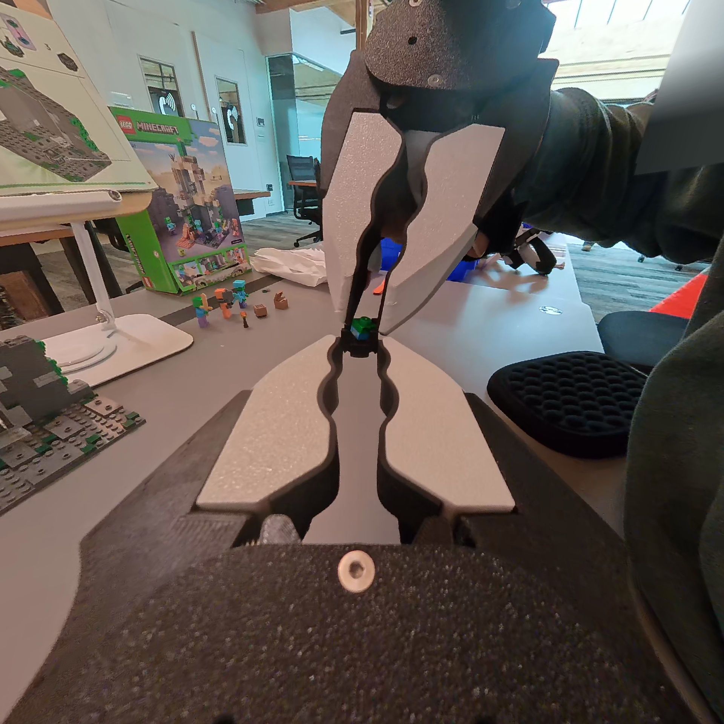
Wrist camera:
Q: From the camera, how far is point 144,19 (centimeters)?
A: ~364.0 centimeters
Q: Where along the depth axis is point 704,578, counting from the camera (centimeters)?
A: ~15.2 centimeters
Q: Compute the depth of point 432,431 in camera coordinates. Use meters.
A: ~0.081 meters
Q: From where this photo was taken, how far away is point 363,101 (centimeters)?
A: ~13.5 centimeters
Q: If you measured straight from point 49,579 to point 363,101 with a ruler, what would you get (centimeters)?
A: ~30.5 centimeters
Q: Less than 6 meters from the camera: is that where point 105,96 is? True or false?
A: true
